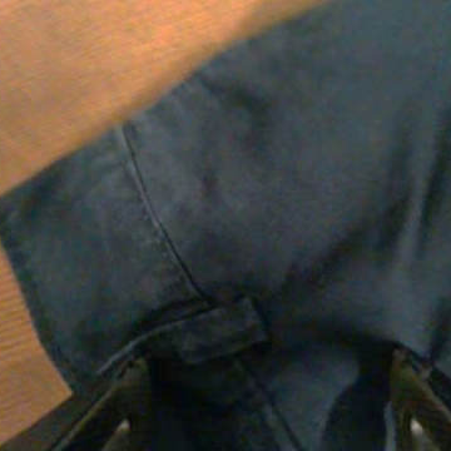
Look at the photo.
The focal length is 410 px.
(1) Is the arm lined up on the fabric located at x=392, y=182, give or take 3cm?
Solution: no
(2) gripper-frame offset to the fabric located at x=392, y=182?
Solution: 3.8cm right; 2.9cm up; 5.0cm forward
